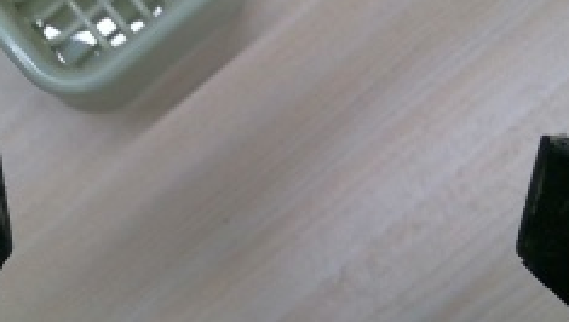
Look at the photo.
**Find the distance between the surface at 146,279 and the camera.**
Close to 7.4 inches.

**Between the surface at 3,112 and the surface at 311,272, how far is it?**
Around 5.0 inches, point to point.

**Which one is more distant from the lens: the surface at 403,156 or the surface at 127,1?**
My answer is the surface at 403,156.

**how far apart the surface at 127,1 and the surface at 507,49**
~5.5 inches

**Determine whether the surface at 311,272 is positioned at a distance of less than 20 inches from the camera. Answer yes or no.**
yes

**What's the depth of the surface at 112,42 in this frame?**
6.8 inches or so.

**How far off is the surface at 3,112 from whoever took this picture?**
Somewhere near 7.2 inches.

